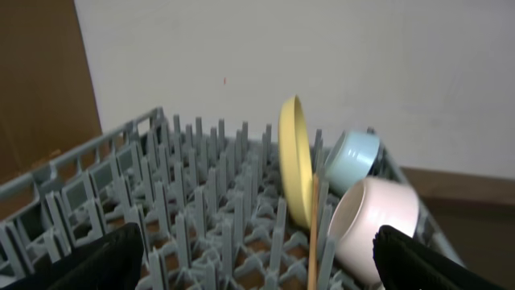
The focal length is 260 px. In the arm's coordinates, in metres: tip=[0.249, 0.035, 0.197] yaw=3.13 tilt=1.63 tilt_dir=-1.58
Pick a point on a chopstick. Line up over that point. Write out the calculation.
Chopstick: pixel (311, 268)
Where the gripper would land: below the image
Error right in the image ≈ 0.066 m
Error up in the image ≈ 0.133 m
Image right, in the arm's axes = (cos(yaw), sin(yaw)) = (cos(3.13), sin(3.13)) = (-1.000, 0.012)
Image up, in the arm's axes = (-sin(yaw), cos(yaw)) = (-0.012, -1.000)
Move = error right × image right + error up × image up = 0.066 × (-1.000, 0.012) + 0.133 × (-0.012, -1.000) = (-0.068, -0.132) m
New position = tip + move = (0.249, 0.035) + (-0.068, -0.132) = (0.181, -0.097) m
Distance to move = √((-0.068)² + (-0.132)²) = 0.148 m
Lined up before moving (within 0.02 m)? 0.148 ≥ 0.02, so no
